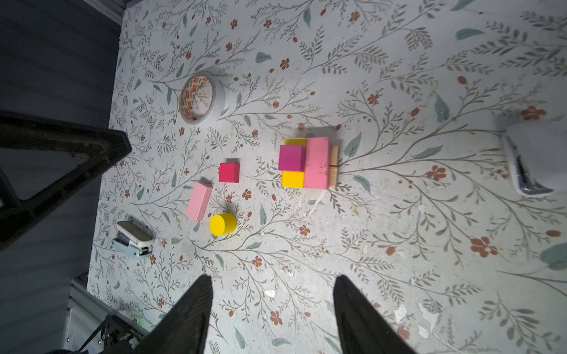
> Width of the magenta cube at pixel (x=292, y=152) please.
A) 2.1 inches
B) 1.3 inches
B) 1.3 inches
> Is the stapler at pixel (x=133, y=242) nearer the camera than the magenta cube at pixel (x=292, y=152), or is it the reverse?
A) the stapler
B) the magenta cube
B) the magenta cube
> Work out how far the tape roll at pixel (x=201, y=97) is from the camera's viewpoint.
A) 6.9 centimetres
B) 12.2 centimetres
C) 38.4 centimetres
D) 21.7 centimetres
C) 38.4 centimetres
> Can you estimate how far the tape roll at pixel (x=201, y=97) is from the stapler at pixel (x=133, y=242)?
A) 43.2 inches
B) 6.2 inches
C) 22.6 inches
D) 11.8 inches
D) 11.8 inches
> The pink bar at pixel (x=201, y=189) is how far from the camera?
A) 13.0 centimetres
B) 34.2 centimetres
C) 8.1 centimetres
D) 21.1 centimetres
B) 34.2 centimetres
